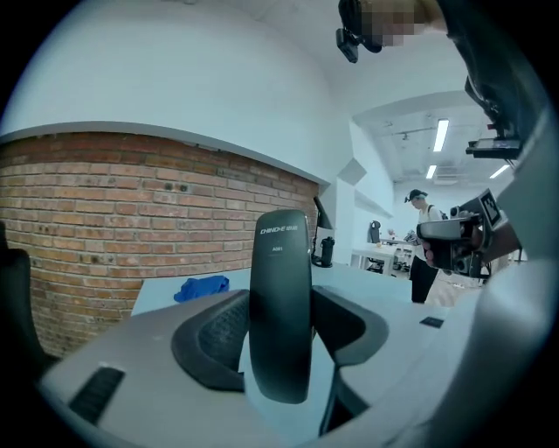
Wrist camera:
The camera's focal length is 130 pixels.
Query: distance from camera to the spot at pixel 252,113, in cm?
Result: 58.2 cm
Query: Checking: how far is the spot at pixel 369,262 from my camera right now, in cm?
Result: 256.3 cm
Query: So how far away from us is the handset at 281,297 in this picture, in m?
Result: 0.086 m
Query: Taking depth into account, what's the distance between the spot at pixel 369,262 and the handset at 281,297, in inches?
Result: 129.4 in
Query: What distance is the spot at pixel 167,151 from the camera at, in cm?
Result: 46.0 cm
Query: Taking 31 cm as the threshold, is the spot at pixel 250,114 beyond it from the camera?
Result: Yes
